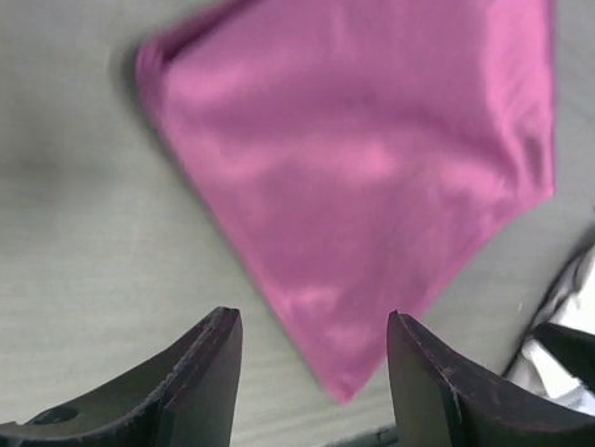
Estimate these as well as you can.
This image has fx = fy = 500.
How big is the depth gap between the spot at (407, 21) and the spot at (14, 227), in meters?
0.084
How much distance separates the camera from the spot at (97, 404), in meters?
0.078
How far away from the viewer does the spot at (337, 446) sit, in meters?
0.359
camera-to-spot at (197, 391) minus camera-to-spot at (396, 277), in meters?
-0.226
